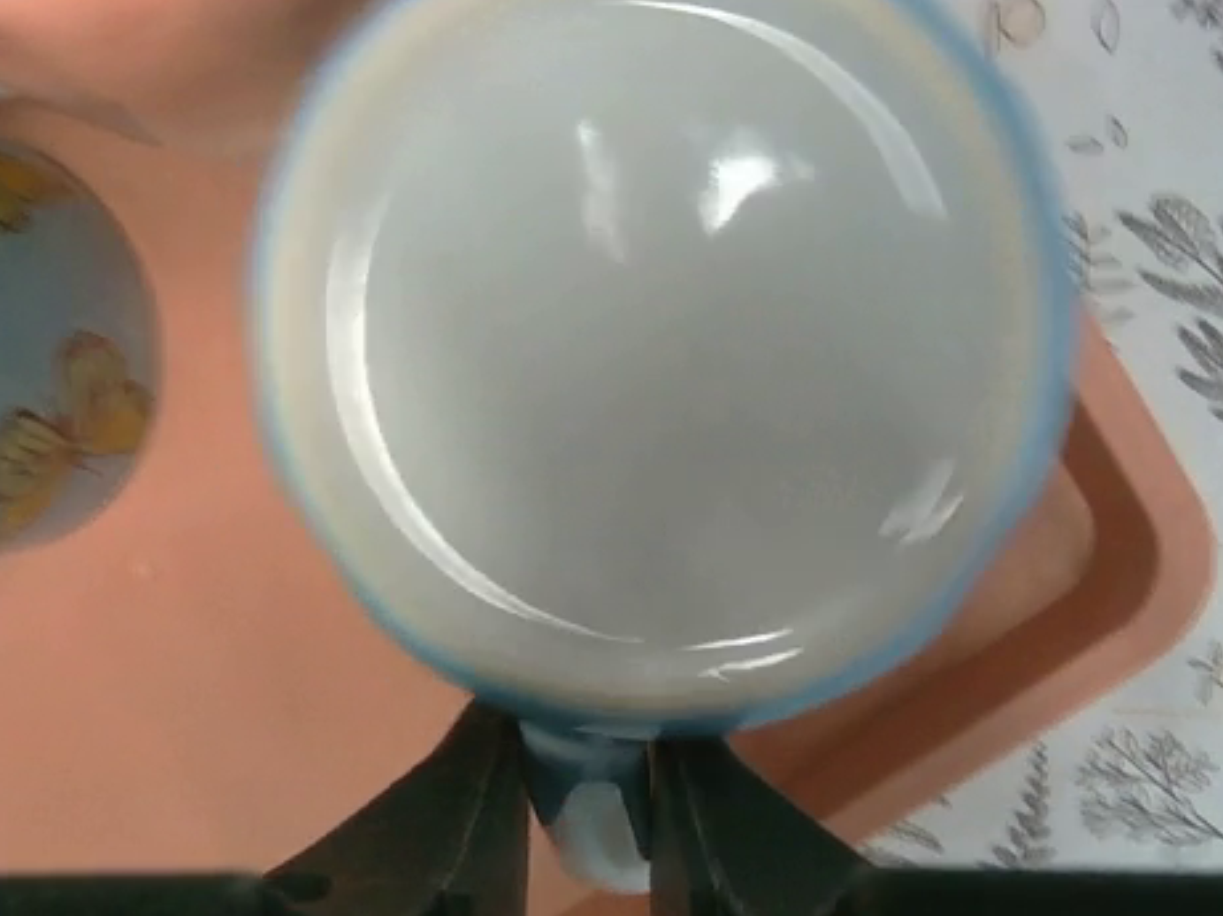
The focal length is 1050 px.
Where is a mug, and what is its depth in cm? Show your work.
Position in the image: (664, 285)
Opposite edges: (382, 2), (928, 639)
Size in the image = √((928 − 382)² + (639 − 2)²) = 839 px
Actual size ≈ 7.7 cm
Depth = focal length × actual size / size in the image = 1050 × 7.7 / 839 = 9.6 cm
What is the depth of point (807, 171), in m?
0.09
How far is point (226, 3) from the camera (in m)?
0.11
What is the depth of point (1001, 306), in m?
0.09
